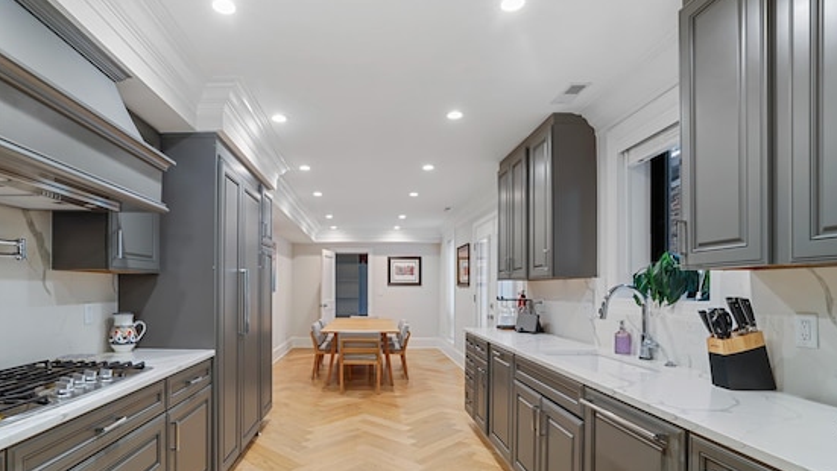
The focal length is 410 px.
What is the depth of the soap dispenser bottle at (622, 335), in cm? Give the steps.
Opposite edges: (622, 320), (622, 355)
Physical size ≈ 21.6 cm
Apparent size = 355 - 320 = 35 px
Distance from the camera = focal length * physical size / apparent size = 410 * 21.6 / 35 = 253.0 cm
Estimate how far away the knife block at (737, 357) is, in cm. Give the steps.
Opposite edges: (708, 362), (770, 362)
Physical size ≈ 24.3 cm
Apparent size = 770 - 708 = 62 px
Distance from the camera = focal length * physical size / apparent size = 410 * 24.3 / 62 = 160.7 cm
